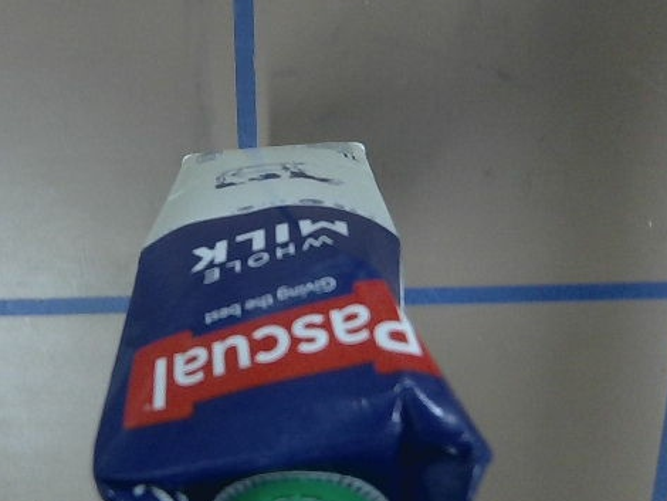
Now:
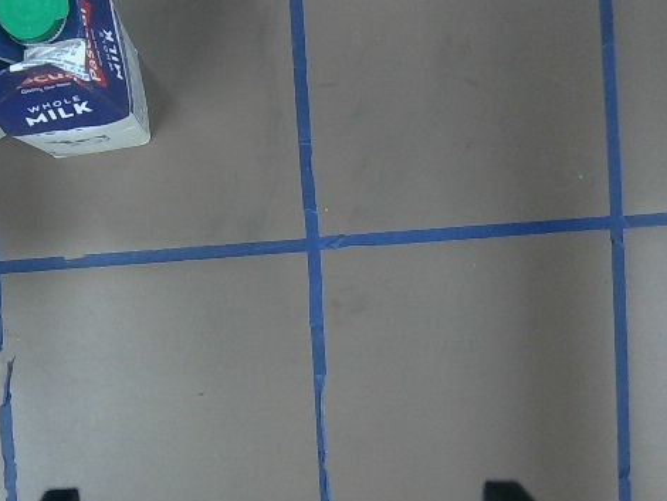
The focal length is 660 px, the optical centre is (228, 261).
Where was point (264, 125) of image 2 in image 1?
[190, 133]
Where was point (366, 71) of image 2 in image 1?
[345, 56]
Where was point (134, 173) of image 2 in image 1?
[5, 195]
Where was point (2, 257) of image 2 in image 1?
out of view
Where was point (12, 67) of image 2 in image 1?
out of view
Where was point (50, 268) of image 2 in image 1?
out of view
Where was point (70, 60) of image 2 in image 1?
out of view
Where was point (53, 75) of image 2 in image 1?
out of view
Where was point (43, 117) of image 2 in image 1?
out of view
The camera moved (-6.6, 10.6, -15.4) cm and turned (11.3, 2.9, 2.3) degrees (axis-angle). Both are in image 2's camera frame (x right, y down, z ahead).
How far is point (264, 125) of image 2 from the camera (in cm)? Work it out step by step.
Match in image 1: (190, 133)
Lens distortion: small
Corrected for the turn = (190, 133) rotated by (-11.3, -2.9, -2.3) degrees = (155, 267)
Disparity in y = 267 - 125 = 142 px
Pixels from centre = 267 - 261 = 6 px
Depth = (focal length · move down - pixels from centre · move ahead) / disparity = (660 · 10.6 - 6 · (-15.4)) / 142 = (6996 - (-92.4)) / 142 = 7088.4 / 142 = 49.9 cm
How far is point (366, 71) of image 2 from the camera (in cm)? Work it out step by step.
Match in image 1: (345, 56)
Lens distortion: small
Corrected for the turn = (345, 56) rotated by (-11.3, -2.9, -2.3) degrees = (301, 189)
Disparity in y = 189 - 71 = 118 px
Pixels from centre = 189 - 261 = -72 px
Depth = (focal length · move down - pixels from centre · move ahead) / disparity = (660 · 10.6 - (-72) · (-15.4)) / 118 = (6996 - 1108.8) / 118 = 5887.2 / 118 = 49.9 cm
